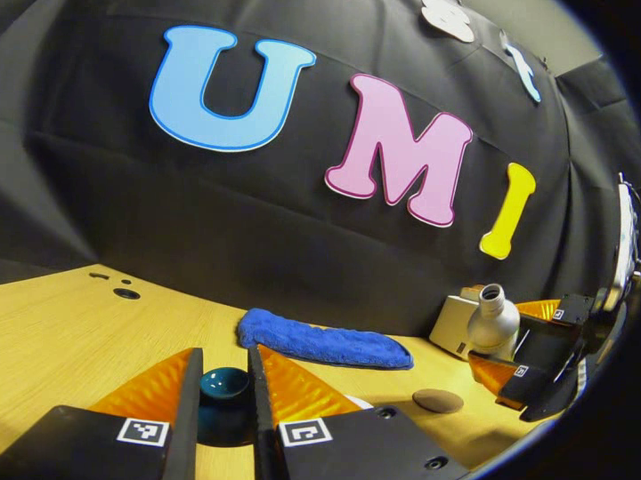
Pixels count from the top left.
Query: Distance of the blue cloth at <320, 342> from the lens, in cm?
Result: 45.6 cm
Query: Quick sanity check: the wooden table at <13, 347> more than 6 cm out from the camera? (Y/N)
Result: Y
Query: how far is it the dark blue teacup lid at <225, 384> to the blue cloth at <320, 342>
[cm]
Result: 36.9 cm
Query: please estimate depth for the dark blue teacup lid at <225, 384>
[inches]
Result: 4.3 in
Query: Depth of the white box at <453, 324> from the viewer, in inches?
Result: 25.6 in
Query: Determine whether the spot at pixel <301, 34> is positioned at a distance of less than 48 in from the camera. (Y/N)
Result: Y
